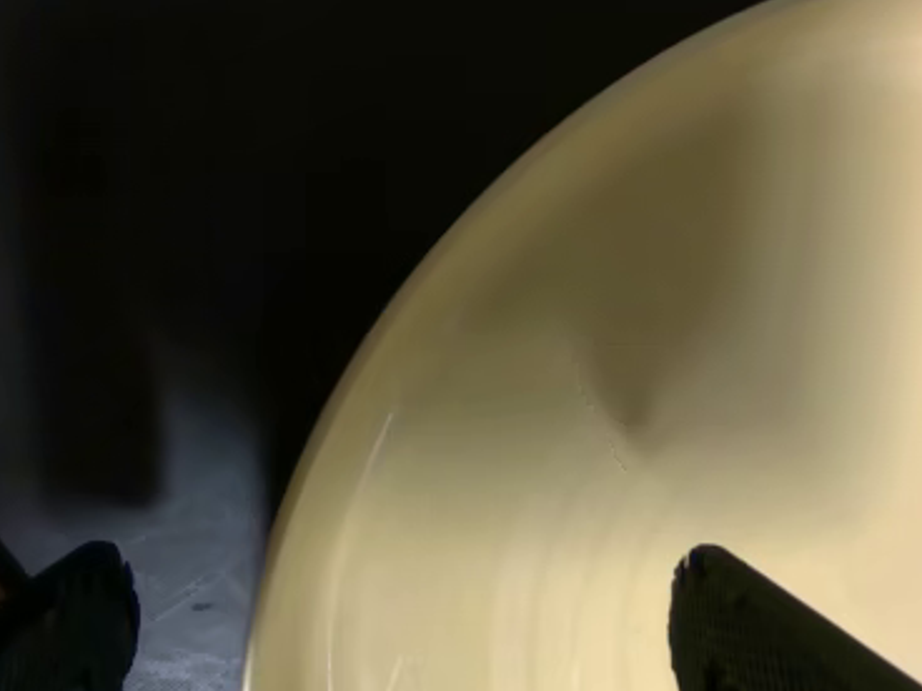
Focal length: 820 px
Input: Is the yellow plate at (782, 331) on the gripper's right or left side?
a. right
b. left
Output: a
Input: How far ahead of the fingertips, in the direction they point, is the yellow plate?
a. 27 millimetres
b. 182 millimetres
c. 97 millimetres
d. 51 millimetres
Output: a
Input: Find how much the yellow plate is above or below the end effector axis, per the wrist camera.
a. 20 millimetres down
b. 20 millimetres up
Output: b
